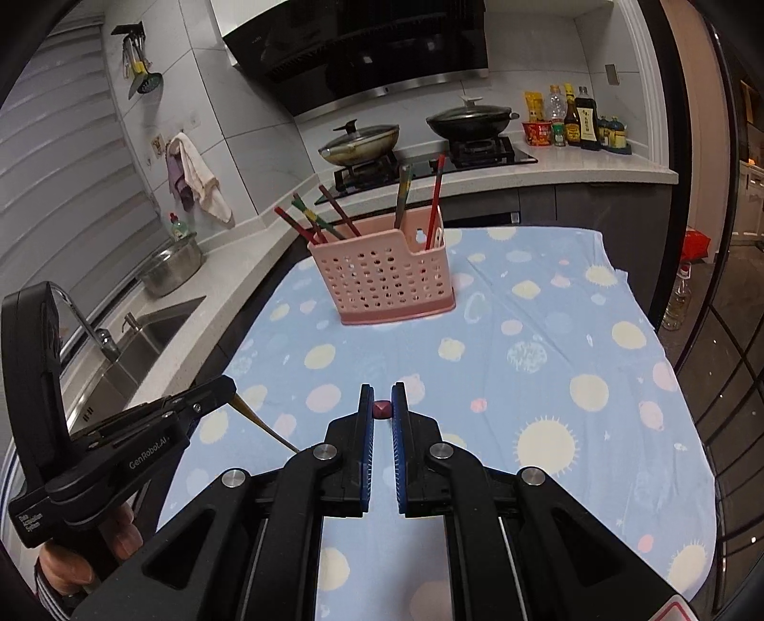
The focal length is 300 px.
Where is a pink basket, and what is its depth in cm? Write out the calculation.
Position in the image: (377, 281)
Edges: (324, 281), (446, 256)
Size in pixels = √((446 - 324)² + (281 - 256)²) = 125 px
Physical size ≈ 18.0 cm
Distance = focal length · physical size / size in pixels = 300 · 18.0 / 125 = 43.2 cm
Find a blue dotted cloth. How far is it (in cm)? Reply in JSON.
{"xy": [547, 367], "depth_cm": 30.9}
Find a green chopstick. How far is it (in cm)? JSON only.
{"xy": [324, 225], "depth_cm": 36.1}
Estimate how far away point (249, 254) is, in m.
0.766
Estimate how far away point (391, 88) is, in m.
0.968
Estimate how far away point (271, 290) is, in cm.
71.5
